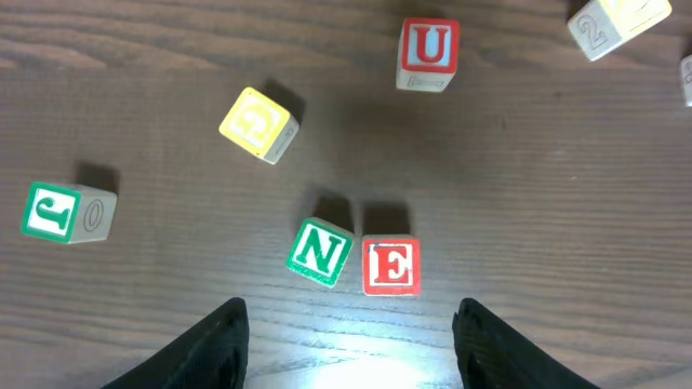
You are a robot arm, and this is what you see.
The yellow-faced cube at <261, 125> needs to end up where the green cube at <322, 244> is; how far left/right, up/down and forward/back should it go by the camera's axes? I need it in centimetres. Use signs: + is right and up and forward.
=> (3.4, -6.4, -0.3)
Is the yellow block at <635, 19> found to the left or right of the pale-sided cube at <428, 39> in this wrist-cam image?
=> right
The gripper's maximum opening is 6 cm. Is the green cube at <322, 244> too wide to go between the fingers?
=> No
